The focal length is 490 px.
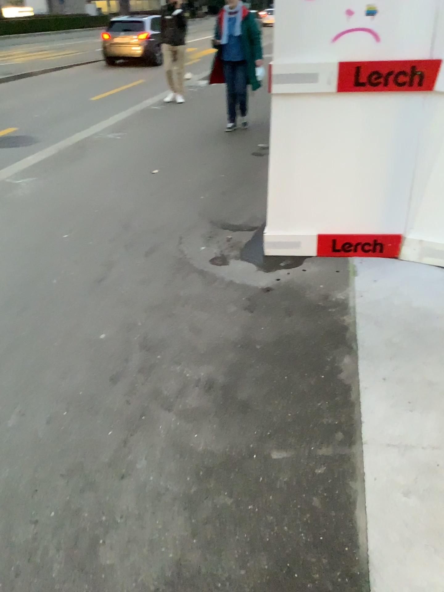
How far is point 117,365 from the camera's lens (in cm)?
224

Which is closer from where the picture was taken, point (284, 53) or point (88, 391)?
point (88, 391)

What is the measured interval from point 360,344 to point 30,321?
1.70m

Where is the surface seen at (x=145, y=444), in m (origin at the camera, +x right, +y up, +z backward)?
(-0.28, -0.57, -1.80)

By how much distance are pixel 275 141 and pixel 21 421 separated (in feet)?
6.44

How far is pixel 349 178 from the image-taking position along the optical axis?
2850 mm

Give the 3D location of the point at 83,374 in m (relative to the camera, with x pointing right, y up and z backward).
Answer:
(-0.62, -0.38, -2.19)

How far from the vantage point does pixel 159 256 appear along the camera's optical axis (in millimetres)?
3215

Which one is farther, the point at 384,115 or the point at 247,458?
the point at 384,115

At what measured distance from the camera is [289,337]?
2.35 metres

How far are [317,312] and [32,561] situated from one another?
1663 mm

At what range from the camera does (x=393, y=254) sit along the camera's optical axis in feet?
9.86

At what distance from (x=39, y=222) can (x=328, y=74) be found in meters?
2.53

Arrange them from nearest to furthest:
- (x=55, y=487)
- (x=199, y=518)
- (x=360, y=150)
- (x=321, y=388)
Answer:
(x=199, y=518) < (x=55, y=487) < (x=321, y=388) < (x=360, y=150)

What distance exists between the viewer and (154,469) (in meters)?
1.70

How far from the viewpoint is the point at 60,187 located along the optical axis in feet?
15.3

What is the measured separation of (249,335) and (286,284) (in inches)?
21.4

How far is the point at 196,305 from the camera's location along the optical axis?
8.73 feet

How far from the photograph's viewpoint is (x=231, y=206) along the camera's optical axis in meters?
3.99

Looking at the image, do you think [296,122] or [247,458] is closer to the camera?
[247,458]

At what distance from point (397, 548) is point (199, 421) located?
0.80m

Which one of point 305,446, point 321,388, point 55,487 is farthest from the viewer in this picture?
point 321,388

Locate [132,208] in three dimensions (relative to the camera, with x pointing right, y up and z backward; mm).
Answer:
(-741, 677, -4074)
